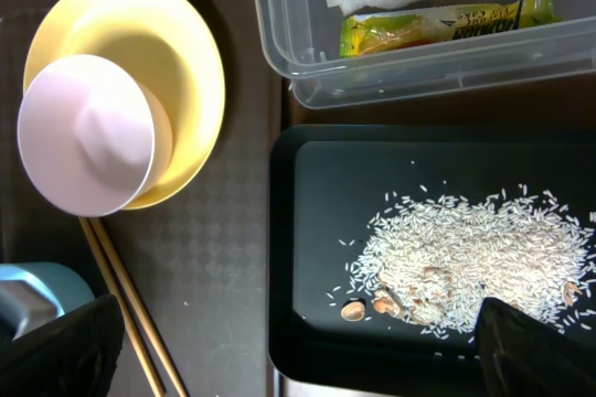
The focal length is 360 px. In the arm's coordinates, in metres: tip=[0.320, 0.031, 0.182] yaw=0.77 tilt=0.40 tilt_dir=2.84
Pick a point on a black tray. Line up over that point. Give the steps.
Black tray: pixel (340, 164)
Where the gripper would land: (343, 223)
Gap right in the image ≈ -0.004 m
Gap up in the image ≈ 0.045 m
Image right, in the arm's axes = (cos(yaw), sin(yaw)) = (cos(0.77), sin(0.77)) = (0.718, 0.696)
Image up, in the arm's axes = (-sin(yaw), cos(yaw)) = (-0.696, 0.718)
Move = gap right · image right + gap up · image up = -0.004 · (0.718, 0.696) + 0.045 · (-0.696, 0.718) = (-0.034, 0.030) m
New position = tip + move = (0.320, 0.031) + (-0.034, 0.030) = (0.286, 0.061) m
Length of the move = √((-0.034)² + 0.030²) = 0.045 m
Already lined up (within 0.02 m)? 0.045 ≥ 0.02, so no
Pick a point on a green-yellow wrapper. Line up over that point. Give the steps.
Green-yellow wrapper: pixel (380, 32)
Where the gripper would land: (343, 223)
Gap right in the image ≈ 0.023 m
Gap up in the image ≈ 0.135 m
Image right, in the arm's axes = (cos(yaw), sin(yaw)) = (cos(0.77), sin(0.77)) = (0.718, 0.696)
Image up, in the arm's axes = (-sin(yaw), cos(yaw)) = (-0.696, 0.718)
Move = gap right · image right + gap up · image up = 0.023 · (0.718, 0.696) + 0.135 · (-0.696, 0.718) = (-0.077, 0.113) m
New position = tip + move = (0.320, 0.031) + (-0.077, 0.113) = (0.243, 0.144) m
Length of the move = √((-0.077)² + 0.113²) = 0.137 m
Already lined up (within 0.02 m)? 0.137 ≥ 0.02, so no
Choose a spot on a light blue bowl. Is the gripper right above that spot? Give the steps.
Light blue bowl: pixel (53, 280)
Where the gripper would land: (343, 223)
Gap right in the image ≈ -0.238 m
Gap up in the image ≈ -0.053 m
Image right, in the arm's axes = (cos(yaw), sin(yaw)) = (cos(0.77), sin(0.77)) = (0.718, 0.696)
Image up, in the arm's axes = (-sin(yaw), cos(yaw)) = (-0.696, 0.718)
Move = gap right · image right + gap up · image up = -0.238 · (0.718, 0.696) + (-0.053) · (-0.696, 0.718) = (-0.134, -0.204) m
New position = tip + move = (0.320, 0.031) + (-0.134, -0.204) = (0.186, -0.173) m
Length of the move = √((-0.134)² + (-0.204)²) = 0.244 m
Lined up (within 0.02 m)? 0.244 ≥ 0.02, so no
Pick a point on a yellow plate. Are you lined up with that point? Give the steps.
Yellow plate: pixel (149, 34)
Where the gripper would land: (343, 223)
Gap right in the image ≈ -0.161 m
Gap up in the image ≈ 0.152 m
Image right, in the arm's axes = (cos(yaw), sin(yaw)) = (cos(0.77), sin(0.77)) = (0.718, 0.696)
Image up, in the arm's axes = (-sin(yaw), cos(yaw)) = (-0.696, 0.718)
Move = gap right · image right + gap up · image up = -0.161 · (0.718, 0.696) + 0.152 · (-0.696, 0.718) = (-0.221, -0.003) m
New position = tip + move = (0.320, 0.031) + (-0.221, -0.003) = (0.099, 0.028) m
Length of the move = √((-0.221)² + (-0.003)²) = 0.221 m
Lined up (within 0.02 m)? 0.221 ≥ 0.02, so no
